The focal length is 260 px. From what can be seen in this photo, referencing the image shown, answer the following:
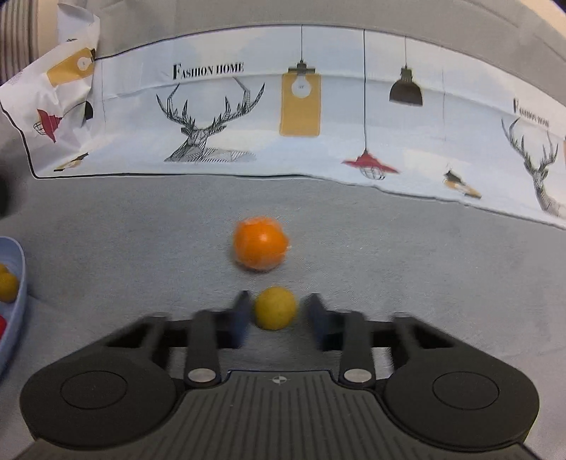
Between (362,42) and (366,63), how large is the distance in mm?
36

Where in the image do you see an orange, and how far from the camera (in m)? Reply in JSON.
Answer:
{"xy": [260, 243], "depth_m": 0.171}

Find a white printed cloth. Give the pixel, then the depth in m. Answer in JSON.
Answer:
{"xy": [283, 117], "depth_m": 0.369}

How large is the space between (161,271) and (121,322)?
0.050 metres

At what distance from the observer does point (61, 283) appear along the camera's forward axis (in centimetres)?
15.8

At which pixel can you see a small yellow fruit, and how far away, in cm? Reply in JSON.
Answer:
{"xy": [275, 308], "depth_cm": 14.5}

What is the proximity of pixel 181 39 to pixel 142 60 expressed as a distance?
8.3 centimetres

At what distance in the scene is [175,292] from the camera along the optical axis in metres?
0.166

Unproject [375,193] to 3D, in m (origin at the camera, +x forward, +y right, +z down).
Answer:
(0.270, 0.102, -0.048)

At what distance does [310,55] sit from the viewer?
327mm

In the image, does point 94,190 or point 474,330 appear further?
point 94,190

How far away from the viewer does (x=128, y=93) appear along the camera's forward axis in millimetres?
373

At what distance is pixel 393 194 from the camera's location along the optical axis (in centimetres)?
27.1

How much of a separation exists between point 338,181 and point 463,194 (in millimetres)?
171

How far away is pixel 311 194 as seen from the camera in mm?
262

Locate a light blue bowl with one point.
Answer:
[16, 311]

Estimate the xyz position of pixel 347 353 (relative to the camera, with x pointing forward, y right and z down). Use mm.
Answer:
(68, 19, 33)

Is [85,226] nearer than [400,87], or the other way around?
[85,226]

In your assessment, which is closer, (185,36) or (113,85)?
(185,36)

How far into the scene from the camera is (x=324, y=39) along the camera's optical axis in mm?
314

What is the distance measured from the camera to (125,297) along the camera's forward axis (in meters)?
0.158
